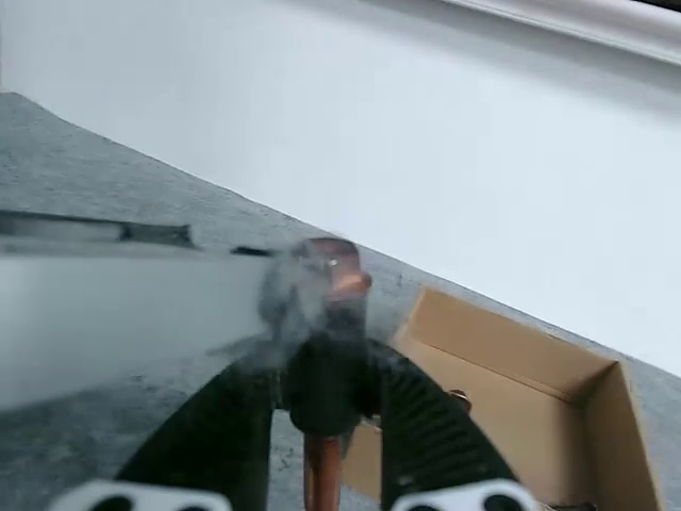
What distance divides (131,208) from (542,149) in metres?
0.385

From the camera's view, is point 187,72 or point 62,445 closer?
point 62,445

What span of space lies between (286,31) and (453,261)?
11.02 inches

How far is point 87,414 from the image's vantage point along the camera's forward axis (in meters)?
0.254

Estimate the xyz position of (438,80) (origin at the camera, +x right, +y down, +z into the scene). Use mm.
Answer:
(77, -157, 430)

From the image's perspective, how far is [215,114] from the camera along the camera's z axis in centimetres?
53.3

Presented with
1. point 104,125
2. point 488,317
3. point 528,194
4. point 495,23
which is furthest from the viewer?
point 104,125

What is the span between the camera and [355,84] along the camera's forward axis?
0.460 meters

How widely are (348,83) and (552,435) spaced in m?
0.348

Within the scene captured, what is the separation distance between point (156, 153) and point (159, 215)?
15.1 centimetres

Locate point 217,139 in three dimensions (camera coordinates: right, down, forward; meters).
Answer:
(-0.154, -0.131, 0.544)

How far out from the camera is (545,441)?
32.4 cm

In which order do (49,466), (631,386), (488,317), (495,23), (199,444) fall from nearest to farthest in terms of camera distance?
(199,444) < (49,466) < (631,386) < (488,317) < (495,23)

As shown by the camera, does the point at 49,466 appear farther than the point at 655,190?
No

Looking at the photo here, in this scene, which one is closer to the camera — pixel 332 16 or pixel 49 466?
pixel 49 466

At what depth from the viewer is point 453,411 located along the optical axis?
0.098 m

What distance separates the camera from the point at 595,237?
43.2cm

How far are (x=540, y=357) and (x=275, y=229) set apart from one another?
0.285 m

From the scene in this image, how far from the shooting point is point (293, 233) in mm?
506

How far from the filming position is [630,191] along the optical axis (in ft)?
1.338

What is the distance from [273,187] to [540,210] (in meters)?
0.280

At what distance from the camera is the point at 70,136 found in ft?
1.916

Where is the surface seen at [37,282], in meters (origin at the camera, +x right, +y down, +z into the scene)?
(-0.046, 0.004, 0.070)
